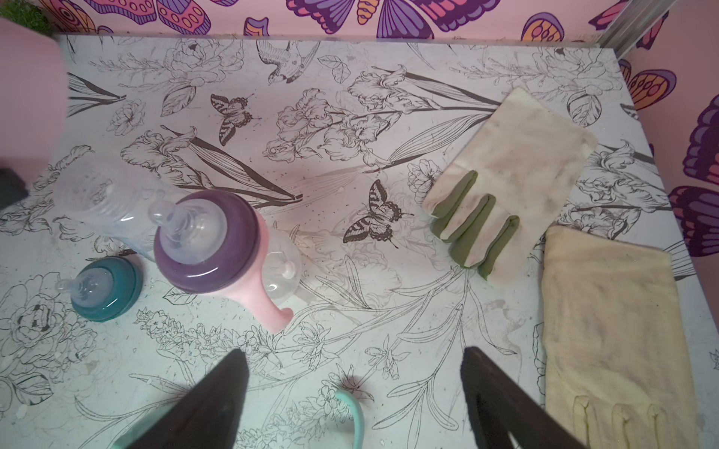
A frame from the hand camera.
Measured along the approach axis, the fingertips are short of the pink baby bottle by 7cm.
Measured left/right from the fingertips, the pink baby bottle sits 8cm left.
